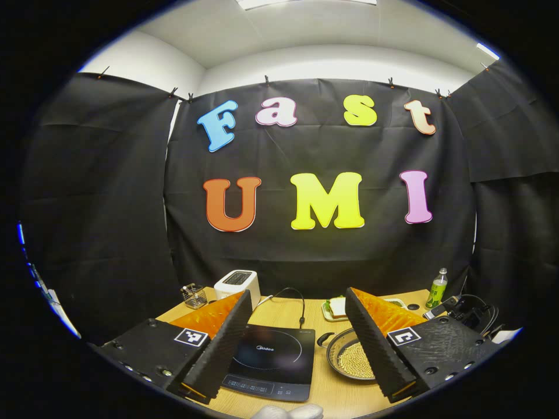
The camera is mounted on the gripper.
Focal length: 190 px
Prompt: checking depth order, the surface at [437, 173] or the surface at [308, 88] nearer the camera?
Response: The surface at [437, 173] is nearer the lens.

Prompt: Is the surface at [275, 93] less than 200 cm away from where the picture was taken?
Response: yep

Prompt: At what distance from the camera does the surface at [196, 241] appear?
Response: Somewhere near 90.8 cm.

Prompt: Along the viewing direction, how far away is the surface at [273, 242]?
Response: That's 83.9 cm.

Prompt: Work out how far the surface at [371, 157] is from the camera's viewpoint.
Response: It's roughly 77.4 cm from the lens.

